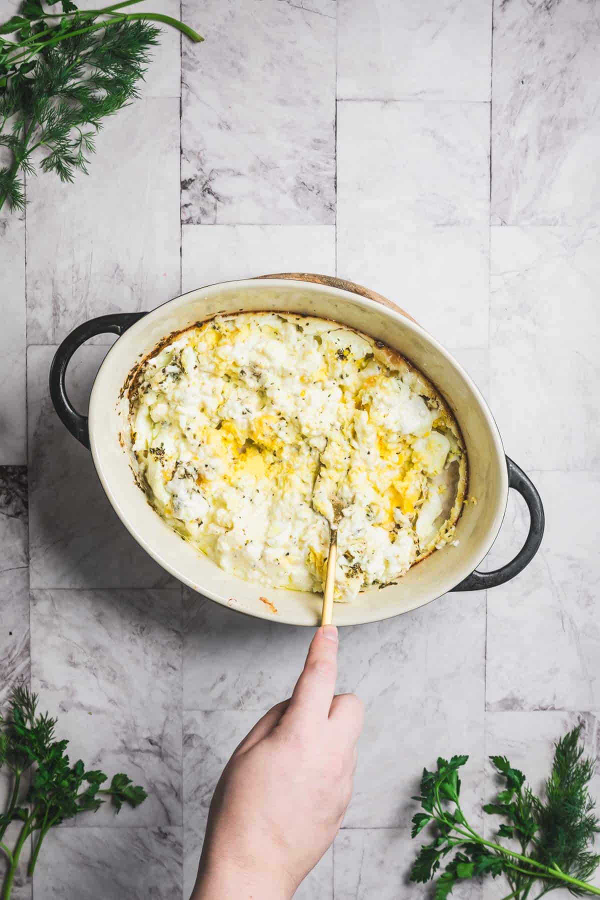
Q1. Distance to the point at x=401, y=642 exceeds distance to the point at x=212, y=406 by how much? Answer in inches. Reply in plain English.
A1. The offset in depth of the point at x=401, y=642 relative to the point at x=212, y=406 is 3.7 inches.

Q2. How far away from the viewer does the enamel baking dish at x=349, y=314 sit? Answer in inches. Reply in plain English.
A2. The enamel baking dish at x=349, y=314 is at a depth of 22.2 inches.

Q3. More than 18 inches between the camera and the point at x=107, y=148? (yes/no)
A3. yes

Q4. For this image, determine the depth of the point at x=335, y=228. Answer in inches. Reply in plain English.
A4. The camera is separated from the point at x=335, y=228 by 25.8 inches.

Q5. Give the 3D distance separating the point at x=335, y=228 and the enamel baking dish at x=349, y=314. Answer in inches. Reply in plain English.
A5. Straight-line distance, the point at x=335, y=228 to the enamel baking dish at x=349, y=314: 4.8 inches.

